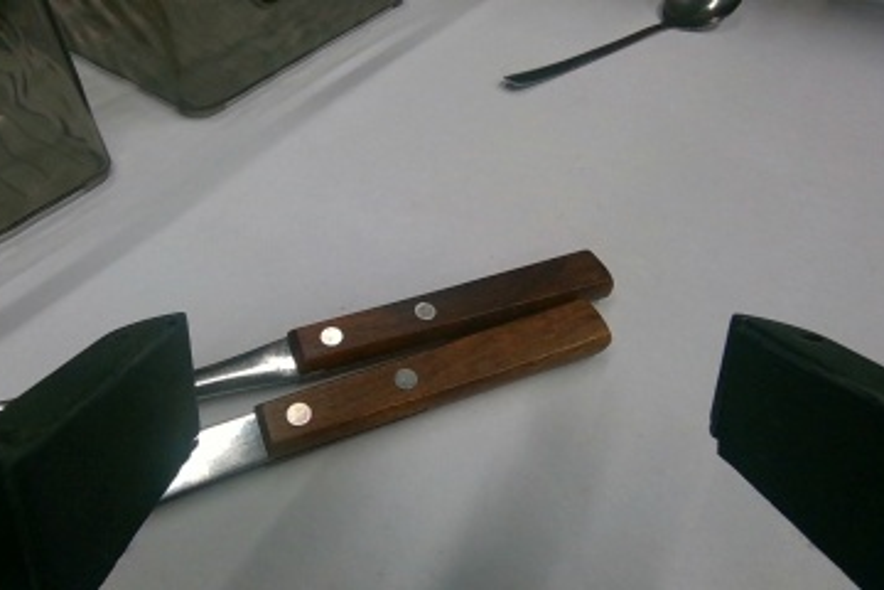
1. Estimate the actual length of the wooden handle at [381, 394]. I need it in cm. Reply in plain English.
The length of the wooden handle at [381, 394] is about 9.8 cm.
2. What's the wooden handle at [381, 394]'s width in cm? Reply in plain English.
The breadth of the wooden handle at [381, 394] is about 1.3 cm.
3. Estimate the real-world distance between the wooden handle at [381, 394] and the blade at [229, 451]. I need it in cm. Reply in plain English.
The 3D distance between the wooden handle at [381, 394] and the blade at [229, 451] comes to 3.8 cm.
